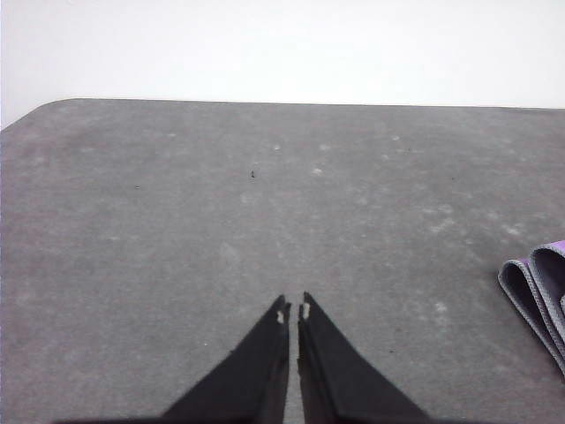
the clothes at x=538, y=296 vs point x=161, y=188 closest ... the clothes at x=538, y=296
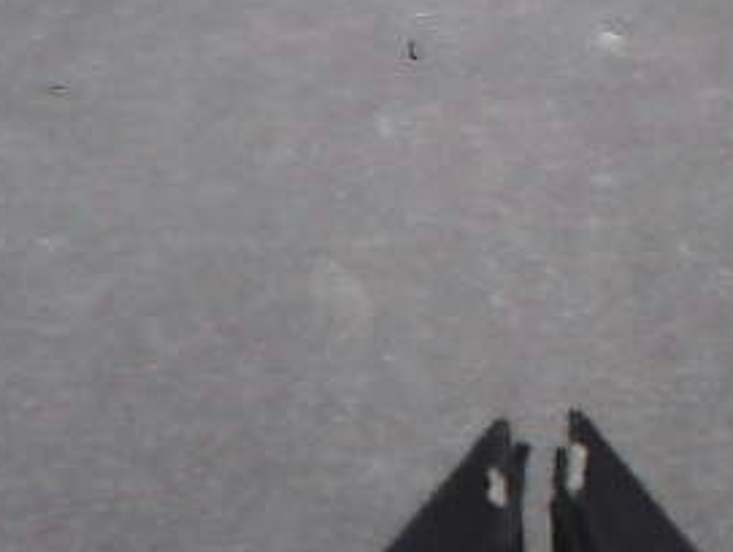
point x=642, y=347 vs point x=190, y=112 closest ... point x=642, y=347
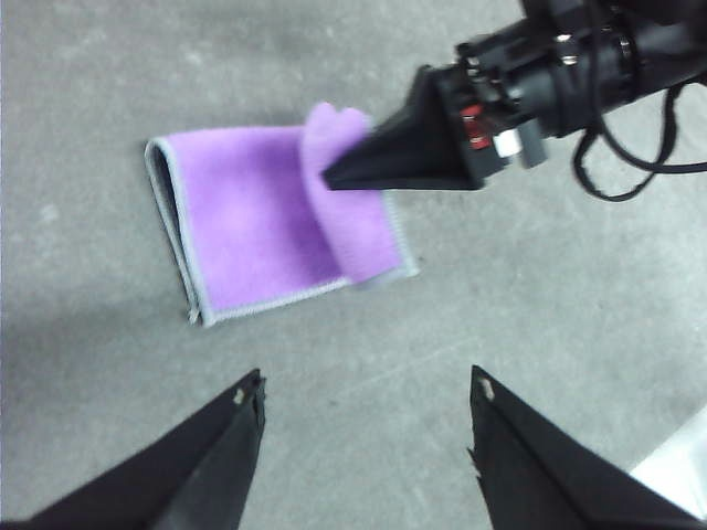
point x=65, y=240 vs the cloth at x=249, y=226 closest ... point x=65, y=240
